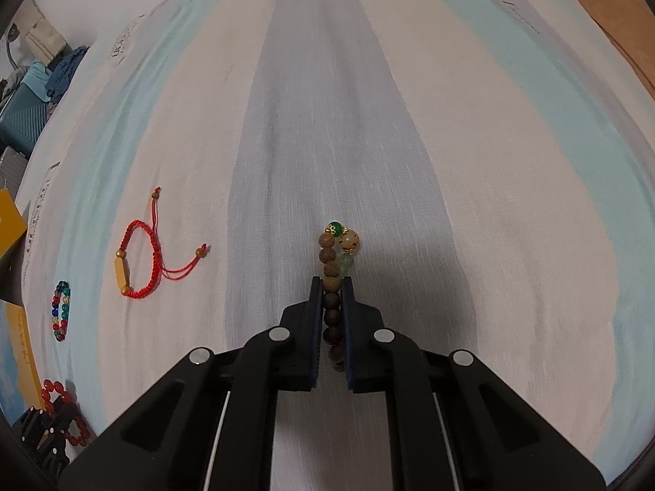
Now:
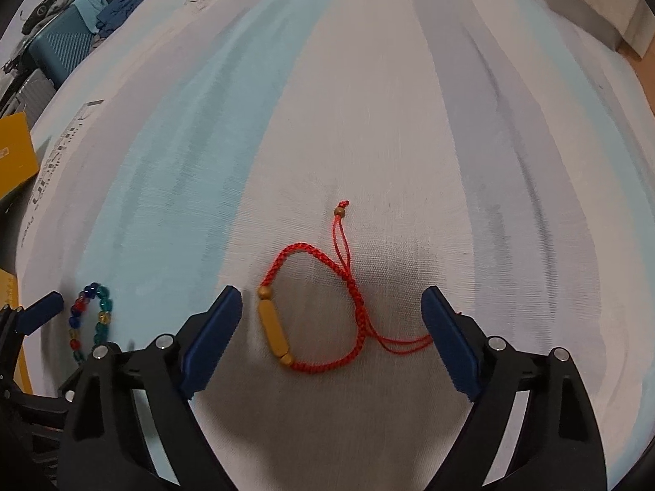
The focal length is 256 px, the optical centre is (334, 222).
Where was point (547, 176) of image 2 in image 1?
[345, 105]
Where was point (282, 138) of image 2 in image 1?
[138, 161]
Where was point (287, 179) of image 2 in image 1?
[136, 186]
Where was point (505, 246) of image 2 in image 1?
[262, 185]
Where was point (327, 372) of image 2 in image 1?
[144, 297]
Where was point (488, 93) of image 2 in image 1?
[299, 57]
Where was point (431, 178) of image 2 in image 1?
[211, 153]
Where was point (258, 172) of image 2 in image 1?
[125, 187]
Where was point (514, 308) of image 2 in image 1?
[266, 237]
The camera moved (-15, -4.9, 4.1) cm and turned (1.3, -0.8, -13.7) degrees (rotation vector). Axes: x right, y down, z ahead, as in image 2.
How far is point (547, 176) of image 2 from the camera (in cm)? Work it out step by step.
Same point in image 1: (345, 105)
Lens distortion: too large to triangulate
Depth ≈ 16.0 cm
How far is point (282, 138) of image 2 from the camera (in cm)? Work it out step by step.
Same point in image 1: (138, 161)
Lens distortion: too large to triangulate
Depth ≈ 17.4 cm
